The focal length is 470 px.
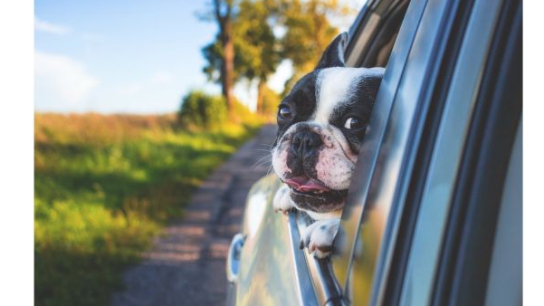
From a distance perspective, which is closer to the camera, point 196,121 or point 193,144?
point 193,144

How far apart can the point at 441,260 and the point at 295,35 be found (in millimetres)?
27560

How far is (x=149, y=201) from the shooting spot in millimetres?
6629

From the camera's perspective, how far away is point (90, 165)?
8180mm

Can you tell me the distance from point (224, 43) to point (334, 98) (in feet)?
65.6

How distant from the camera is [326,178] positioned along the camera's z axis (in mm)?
1482

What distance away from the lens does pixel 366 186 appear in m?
1.07

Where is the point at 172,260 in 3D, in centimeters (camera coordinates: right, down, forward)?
(-103, 111, 491)

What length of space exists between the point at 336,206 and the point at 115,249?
12.4ft

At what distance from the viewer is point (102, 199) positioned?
20.7ft

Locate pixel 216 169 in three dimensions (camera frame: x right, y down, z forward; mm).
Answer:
(-1184, 359, 10180)

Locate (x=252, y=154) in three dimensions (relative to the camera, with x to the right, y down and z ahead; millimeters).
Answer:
(-540, 37, 12883)

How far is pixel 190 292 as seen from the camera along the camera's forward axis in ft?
13.8

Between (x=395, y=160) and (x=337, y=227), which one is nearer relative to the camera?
(x=395, y=160)

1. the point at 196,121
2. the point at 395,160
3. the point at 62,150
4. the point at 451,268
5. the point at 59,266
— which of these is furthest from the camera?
the point at 196,121

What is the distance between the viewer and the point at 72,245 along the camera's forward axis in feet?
15.5

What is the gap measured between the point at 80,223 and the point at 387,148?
4946 mm

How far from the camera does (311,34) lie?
26.1m

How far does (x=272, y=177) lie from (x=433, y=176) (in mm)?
1791

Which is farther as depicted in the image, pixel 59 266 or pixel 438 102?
pixel 59 266

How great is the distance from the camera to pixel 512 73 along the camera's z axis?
79 centimetres

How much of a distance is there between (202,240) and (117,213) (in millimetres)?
1182

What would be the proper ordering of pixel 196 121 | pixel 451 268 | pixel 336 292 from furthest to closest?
pixel 196 121 → pixel 336 292 → pixel 451 268
